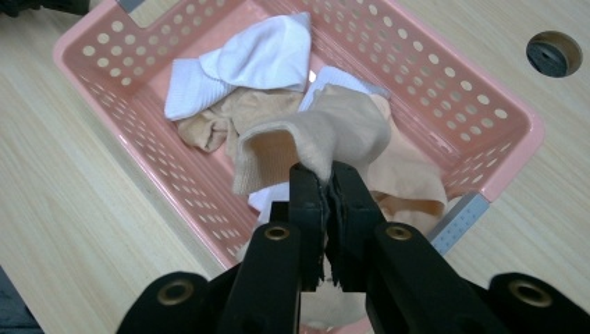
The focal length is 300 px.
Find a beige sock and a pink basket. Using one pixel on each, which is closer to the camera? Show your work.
Beige sock: pixel (251, 106), depth ≈ 27.6 cm
Pink basket: pixel (461, 117), depth ≈ 24.1 cm
Depths: 24.1 < 27.6
Answer: pink basket
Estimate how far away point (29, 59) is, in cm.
32.1
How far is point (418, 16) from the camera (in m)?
0.304
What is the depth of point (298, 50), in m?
0.283
